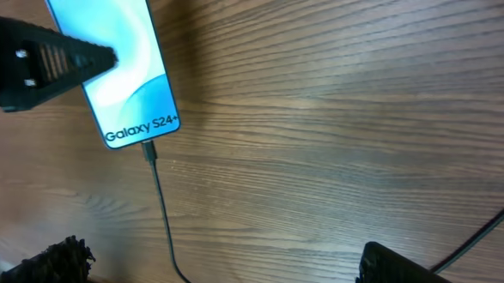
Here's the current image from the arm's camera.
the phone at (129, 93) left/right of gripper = left
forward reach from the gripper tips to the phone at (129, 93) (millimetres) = 177
